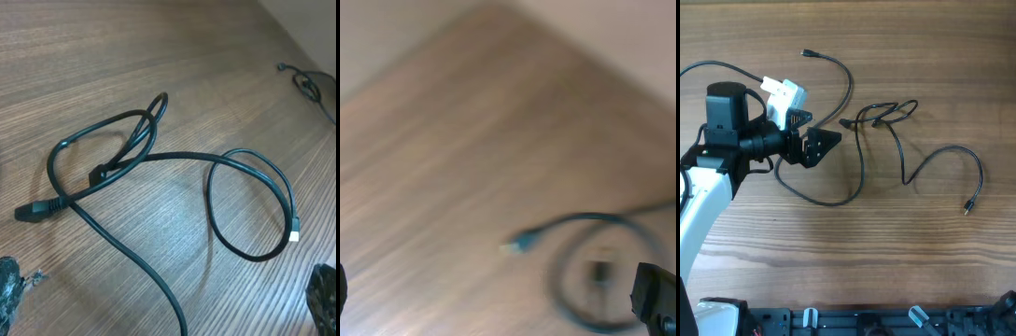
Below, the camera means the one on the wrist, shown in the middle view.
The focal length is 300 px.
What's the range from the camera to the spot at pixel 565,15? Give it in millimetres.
376 mm or so.
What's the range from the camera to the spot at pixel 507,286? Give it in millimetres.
279 mm or so.
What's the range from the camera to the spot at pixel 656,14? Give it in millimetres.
264 mm or so.
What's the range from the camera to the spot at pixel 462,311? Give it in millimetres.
275 mm or so.
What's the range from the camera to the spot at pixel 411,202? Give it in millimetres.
334 mm or so.
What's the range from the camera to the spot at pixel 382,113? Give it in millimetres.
402 mm or so.
